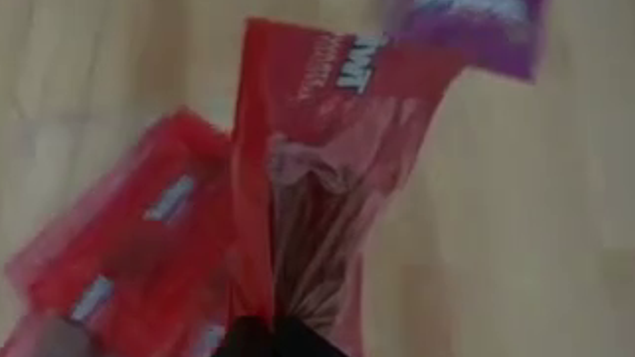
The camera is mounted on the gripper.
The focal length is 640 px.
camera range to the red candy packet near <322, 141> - 11 centimetres
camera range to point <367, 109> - 12 centimetres
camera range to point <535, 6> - 39 centimetres
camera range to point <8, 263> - 25 centimetres
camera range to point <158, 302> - 24 centimetres
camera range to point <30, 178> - 28 centimetres
